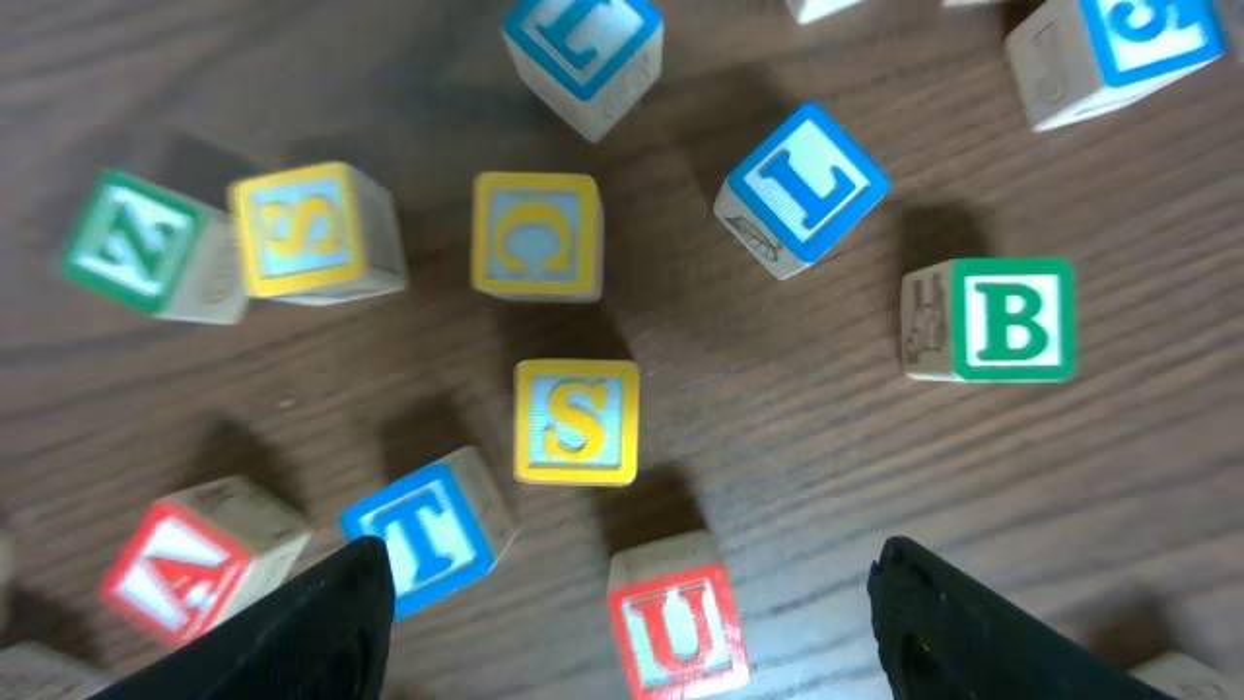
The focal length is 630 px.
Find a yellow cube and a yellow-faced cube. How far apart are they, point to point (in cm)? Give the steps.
Yellow cube: at (317, 214), depth ≈ 15.7 cm
Yellow-faced cube: at (576, 411), depth ≈ 15.5 cm
Gap across the image ≈ 8.1 cm
Depth gap = 15.7 - 15.5 = 0.2 cm
Total distance = √(gap across the image² + depth gap²) = √(8.1² + 0.2²) = 8.1 cm
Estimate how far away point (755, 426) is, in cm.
18.4
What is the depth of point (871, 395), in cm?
18.4
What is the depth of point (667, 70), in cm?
18.7
